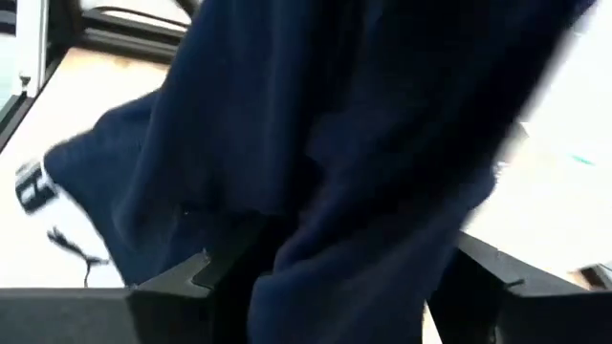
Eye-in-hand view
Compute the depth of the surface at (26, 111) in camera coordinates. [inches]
13.1 inches
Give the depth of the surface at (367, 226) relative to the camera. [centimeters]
6.9 centimeters
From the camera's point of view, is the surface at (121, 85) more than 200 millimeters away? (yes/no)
Yes
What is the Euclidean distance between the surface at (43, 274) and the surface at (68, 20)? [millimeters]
331 millimeters
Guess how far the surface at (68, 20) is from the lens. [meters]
0.394 meters
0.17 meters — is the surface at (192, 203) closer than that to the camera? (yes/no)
Yes
